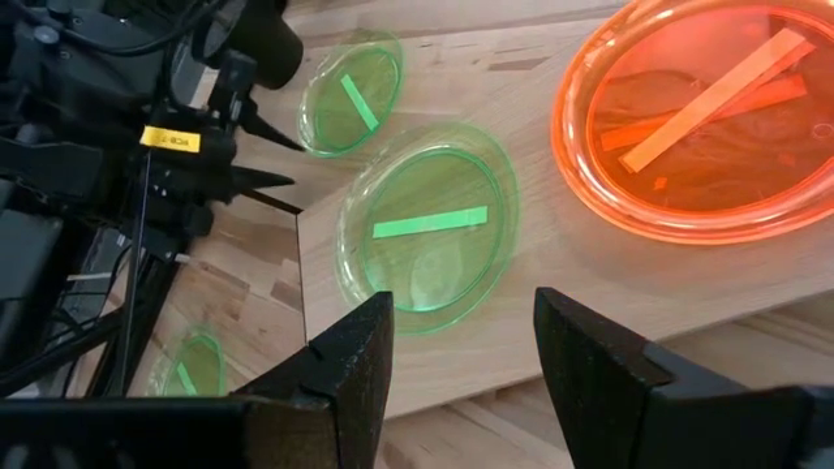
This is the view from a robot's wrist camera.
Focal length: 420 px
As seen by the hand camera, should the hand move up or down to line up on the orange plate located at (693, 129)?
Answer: up
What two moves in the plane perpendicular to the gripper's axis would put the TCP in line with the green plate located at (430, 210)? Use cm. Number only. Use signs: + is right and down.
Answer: [-0.7, 3.8]
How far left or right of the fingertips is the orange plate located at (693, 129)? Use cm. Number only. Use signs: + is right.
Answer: 13.5
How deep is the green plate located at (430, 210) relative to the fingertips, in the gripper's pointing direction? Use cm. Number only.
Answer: 20.6
